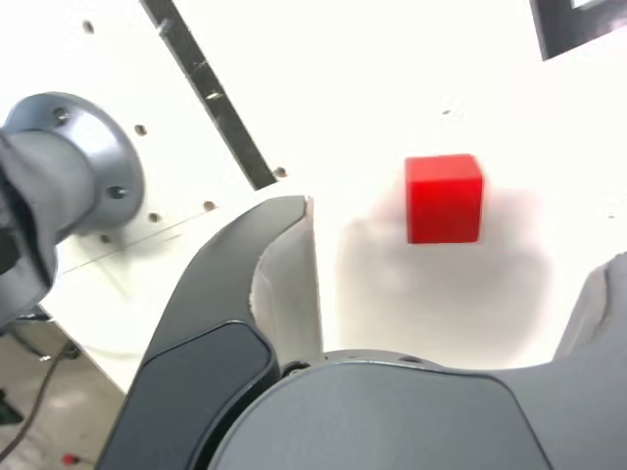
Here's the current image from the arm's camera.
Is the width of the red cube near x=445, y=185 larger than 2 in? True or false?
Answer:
False
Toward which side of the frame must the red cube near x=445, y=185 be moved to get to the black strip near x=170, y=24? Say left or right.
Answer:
left
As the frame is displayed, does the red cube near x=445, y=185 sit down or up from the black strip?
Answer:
down
